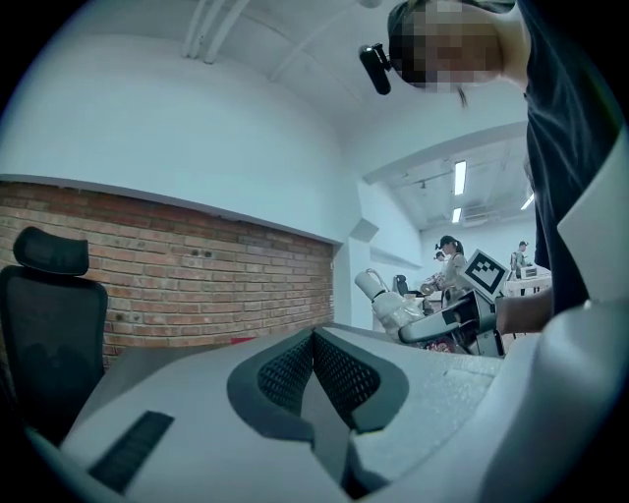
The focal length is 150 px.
Please determine how far apart pixel (431, 195) and pixel (236, 260) are. (Unit: metres) Roughly is fine.
Answer:
4.4 m
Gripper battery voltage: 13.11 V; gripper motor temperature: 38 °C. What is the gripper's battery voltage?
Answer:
It is 13.11 V.
I'm wondering how far pixel (312, 302) is from the spot seen at (388, 307). (Unit: metres) Roughly is fine.
Answer:
1.0 m
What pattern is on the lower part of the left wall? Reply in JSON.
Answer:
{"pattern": "brick"}
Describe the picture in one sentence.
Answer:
A fisheye view from a gripper shows its dark textured jaws over a pale surface, with an office chair, a wall and a person in dark clothing leaning in, and more people working in the background.
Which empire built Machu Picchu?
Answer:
The Inca Empire built Machu Picchu.
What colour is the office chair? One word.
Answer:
Black
whether pixel (312, 302) is farther from the viewer than the spot seen at (388, 307)
Answer:
yes
What's the distance from my viewpoint to pixel (236, 260) (metres)? Roughly is fine.
Answer:
0.8 m
